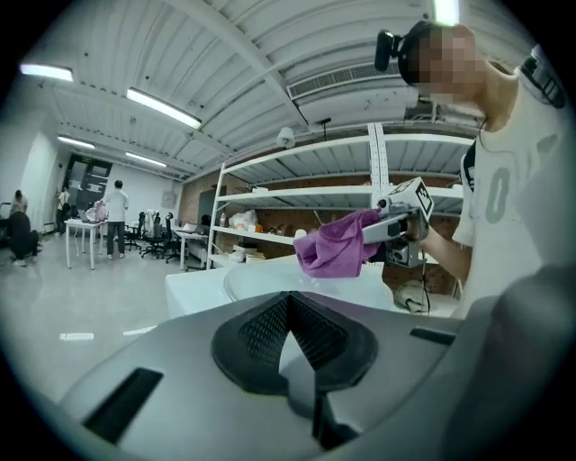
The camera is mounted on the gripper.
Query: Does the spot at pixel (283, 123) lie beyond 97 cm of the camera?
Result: Yep.
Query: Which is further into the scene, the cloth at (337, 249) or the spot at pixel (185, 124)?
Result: That would be the spot at pixel (185, 124).
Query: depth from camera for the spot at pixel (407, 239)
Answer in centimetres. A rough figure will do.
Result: Approximately 20 cm.
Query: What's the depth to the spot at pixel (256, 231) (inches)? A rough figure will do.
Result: Looks like 57 in.
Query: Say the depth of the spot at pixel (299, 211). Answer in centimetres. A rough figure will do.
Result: I'd estimate 187 cm.
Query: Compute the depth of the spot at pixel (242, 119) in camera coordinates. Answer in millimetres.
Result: Around 1962 mm.
